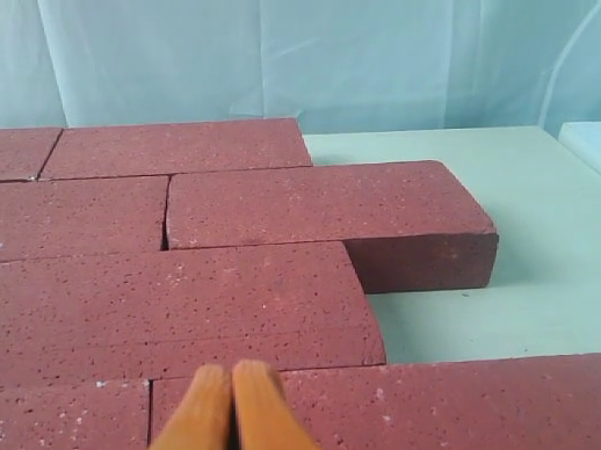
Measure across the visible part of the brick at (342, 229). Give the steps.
Physical size ≈ 22.9 cm
Endpoints: (169, 240), (491, 221)
Size in pixels = √((491 - 169)² + (240 - 221)²) = 323 px
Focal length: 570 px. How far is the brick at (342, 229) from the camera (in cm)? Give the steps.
Depth = focal length × physical size / size in pixels = 570 × 22.9 / 323 = 40.4 cm
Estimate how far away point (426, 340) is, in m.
0.382
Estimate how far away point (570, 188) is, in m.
0.548
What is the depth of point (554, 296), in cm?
41.5
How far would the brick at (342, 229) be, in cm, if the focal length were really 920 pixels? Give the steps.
Depth = focal length × physical size / size in pixels = 920 × 22.9 / 323 = 65.2 cm
